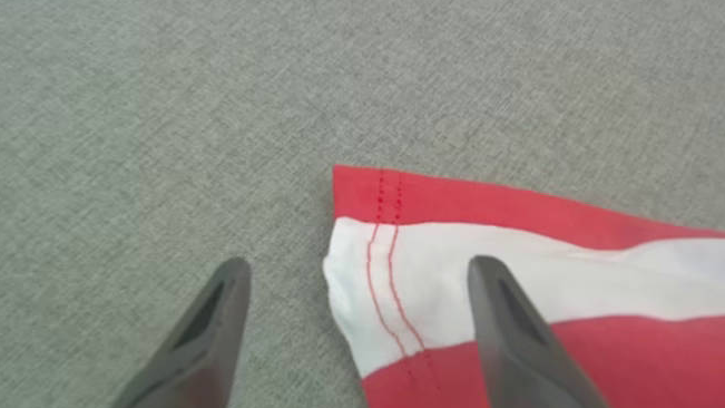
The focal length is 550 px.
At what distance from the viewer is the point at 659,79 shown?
0.199 m

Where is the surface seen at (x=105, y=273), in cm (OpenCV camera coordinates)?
(-7.0, 1.9, 14.5)

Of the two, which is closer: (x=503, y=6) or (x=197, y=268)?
(x=197, y=268)

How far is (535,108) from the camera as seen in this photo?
0.186 m

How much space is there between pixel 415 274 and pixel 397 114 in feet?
0.217

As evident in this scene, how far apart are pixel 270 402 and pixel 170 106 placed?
0.331 ft

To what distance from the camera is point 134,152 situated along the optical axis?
0.167 meters

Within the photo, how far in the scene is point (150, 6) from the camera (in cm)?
20.1

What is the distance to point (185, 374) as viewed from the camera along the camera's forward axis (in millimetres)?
78

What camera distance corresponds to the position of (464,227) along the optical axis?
0.472 ft

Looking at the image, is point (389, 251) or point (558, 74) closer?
point (389, 251)

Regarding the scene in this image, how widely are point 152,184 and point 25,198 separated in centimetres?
3.7

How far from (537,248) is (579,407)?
75mm

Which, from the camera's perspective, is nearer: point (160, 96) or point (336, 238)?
point (336, 238)

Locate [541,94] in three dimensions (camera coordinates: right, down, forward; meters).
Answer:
(0.061, -0.037, 0.189)

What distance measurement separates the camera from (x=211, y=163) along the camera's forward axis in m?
0.166

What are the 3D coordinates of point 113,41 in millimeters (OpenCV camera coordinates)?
(-86, -56, 191)

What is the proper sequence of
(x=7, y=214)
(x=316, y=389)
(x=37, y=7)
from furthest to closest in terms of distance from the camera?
(x=37, y=7)
(x=7, y=214)
(x=316, y=389)

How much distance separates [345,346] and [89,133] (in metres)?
0.105

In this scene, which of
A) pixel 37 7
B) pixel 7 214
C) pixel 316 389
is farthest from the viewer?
pixel 37 7

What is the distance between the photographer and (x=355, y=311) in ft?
0.442

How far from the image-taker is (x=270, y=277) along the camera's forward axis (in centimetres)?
14.7
